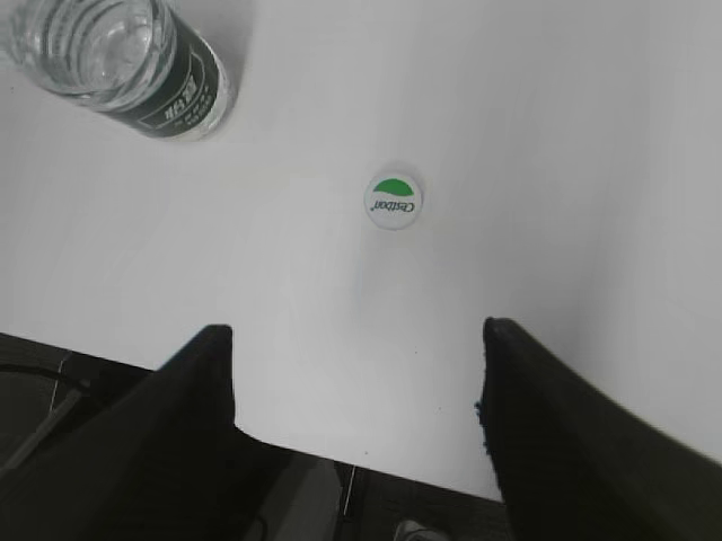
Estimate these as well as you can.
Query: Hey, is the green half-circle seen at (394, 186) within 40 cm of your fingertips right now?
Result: yes
